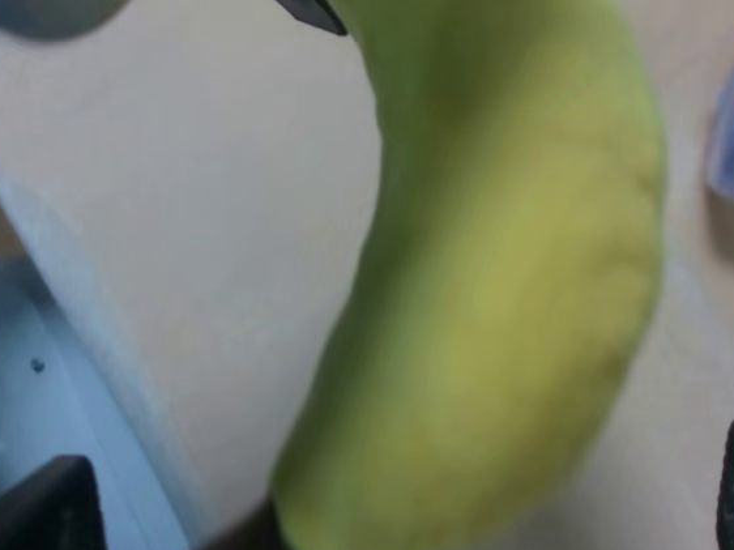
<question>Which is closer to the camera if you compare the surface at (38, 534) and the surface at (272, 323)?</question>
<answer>the surface at (38, 534)</answer>
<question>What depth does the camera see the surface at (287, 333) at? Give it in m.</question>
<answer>0.339m</answer>
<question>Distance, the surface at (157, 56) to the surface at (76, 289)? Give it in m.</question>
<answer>0.115m</answer>
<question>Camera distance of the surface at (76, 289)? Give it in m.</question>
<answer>0.369m</answer>
